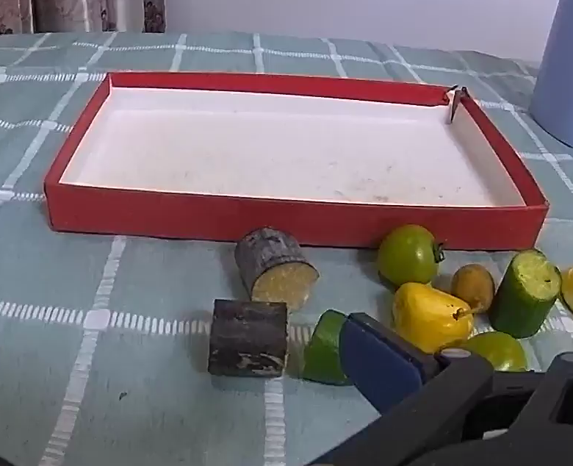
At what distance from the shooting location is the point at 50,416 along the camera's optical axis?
0.213 metres

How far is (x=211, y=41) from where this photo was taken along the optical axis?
0.622m

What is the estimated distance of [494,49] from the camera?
4.088 ft

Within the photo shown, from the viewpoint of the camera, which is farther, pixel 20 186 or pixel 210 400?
pixel 20 186

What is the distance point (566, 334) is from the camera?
290mm

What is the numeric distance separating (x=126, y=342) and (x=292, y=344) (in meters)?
0.081

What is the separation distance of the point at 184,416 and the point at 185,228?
121mm

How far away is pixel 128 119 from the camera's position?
43.9 cm

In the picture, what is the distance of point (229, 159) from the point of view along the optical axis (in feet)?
1.320

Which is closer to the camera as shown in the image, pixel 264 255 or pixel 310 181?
pixel 264 255

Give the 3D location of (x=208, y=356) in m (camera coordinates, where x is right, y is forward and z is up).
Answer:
(-0.036, 0.257, -0.059)

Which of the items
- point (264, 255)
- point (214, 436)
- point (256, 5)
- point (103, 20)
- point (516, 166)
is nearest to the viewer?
point (214, 436)

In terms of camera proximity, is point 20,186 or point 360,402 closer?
point 360,402

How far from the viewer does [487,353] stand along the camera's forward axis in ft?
0.775

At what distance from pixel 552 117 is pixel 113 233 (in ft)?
1.460

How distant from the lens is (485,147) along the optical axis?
42.0cm

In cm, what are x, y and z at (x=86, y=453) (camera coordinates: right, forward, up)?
(-7.7, 20.2, -9.3)

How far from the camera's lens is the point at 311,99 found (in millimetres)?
467

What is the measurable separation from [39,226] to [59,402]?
5.37 inches

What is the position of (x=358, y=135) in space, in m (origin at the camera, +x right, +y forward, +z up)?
(0.062, 0.452, 0.079)

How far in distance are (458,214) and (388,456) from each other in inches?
10.42

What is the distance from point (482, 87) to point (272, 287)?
17.66 inches

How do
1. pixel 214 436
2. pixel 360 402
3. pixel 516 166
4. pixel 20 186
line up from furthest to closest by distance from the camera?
pixel 516 166 > pixel 20 186 > pixel 360 402 > pixel 214 436
